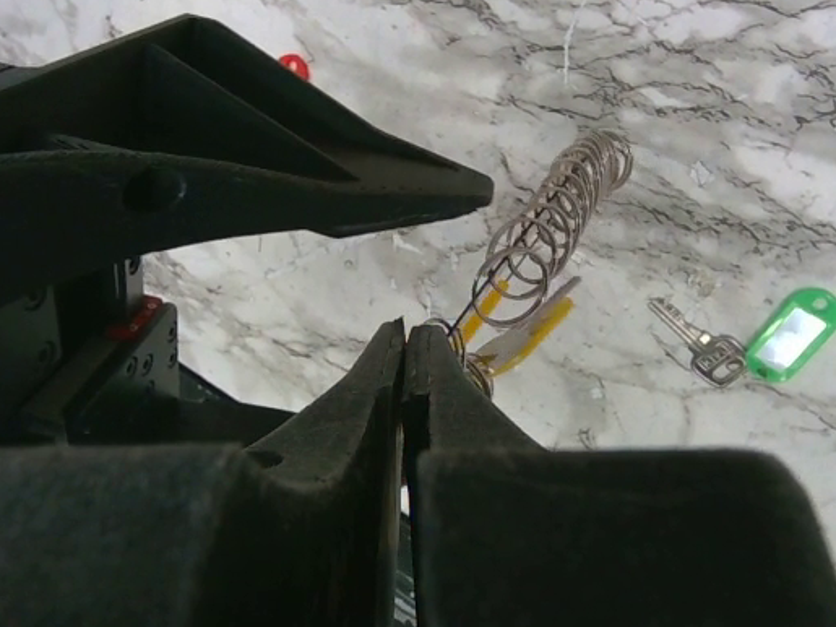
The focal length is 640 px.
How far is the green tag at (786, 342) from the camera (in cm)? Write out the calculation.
Physical size: about 4.7 cm
Opposite edges: (758, 375), (829, 293)
Size in the image = sqrt((829 - 758)^2 + (375 - 293)^2) = 108 px
Depth = focal length * physical size / size in the image = 640 * 4.7 / 108 = 27.9 cm
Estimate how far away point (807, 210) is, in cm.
26.3
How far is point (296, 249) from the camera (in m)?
0.389
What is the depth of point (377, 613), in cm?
7.4
